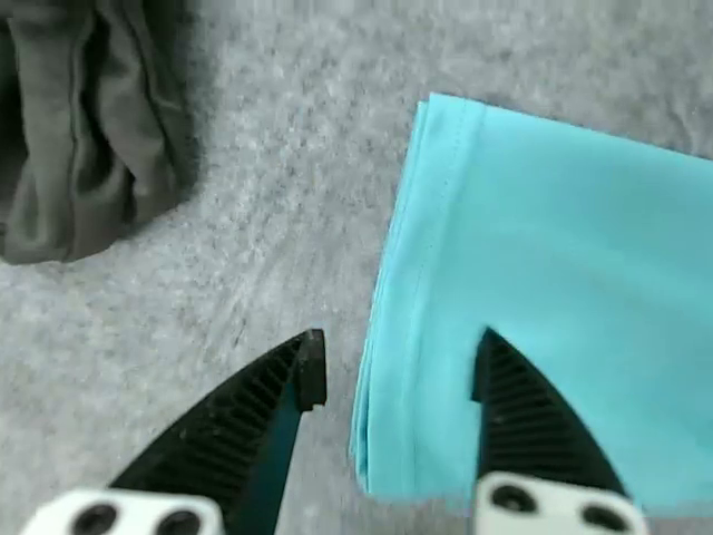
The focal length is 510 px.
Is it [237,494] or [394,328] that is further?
[394,328]

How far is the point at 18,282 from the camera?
0.618 feet

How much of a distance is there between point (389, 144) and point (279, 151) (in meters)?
0.038

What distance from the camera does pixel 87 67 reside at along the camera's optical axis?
14.3cm

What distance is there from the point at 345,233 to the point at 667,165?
110mm

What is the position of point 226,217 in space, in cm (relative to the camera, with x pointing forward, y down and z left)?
(18.0, -1.5, 4.2)

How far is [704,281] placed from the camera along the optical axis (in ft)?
0.589

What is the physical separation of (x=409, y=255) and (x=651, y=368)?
0.098m

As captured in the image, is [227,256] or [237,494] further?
[227,256]

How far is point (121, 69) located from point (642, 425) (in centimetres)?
21.3

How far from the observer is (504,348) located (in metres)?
0.123

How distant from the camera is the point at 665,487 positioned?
194mm

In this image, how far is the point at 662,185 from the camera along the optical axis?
0.561 ft

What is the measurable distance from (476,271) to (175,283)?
110 mm

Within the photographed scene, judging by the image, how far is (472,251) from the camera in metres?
0.179

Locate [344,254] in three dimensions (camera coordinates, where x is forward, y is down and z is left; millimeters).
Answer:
(184, -2, 0)

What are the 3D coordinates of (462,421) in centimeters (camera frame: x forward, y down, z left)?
(19.4, 6.1, -4.6)

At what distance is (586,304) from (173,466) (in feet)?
0.498

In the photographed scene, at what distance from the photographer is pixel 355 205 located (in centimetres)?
17.9

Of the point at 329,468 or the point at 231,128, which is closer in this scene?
the point at 231,128

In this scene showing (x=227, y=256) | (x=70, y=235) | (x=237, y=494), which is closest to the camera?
(x=237, y=494)

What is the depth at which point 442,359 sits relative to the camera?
0.619 ft

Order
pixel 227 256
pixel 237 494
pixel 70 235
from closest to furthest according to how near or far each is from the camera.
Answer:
pixel 237 494 → pixel 70 235 → pixel 227 256
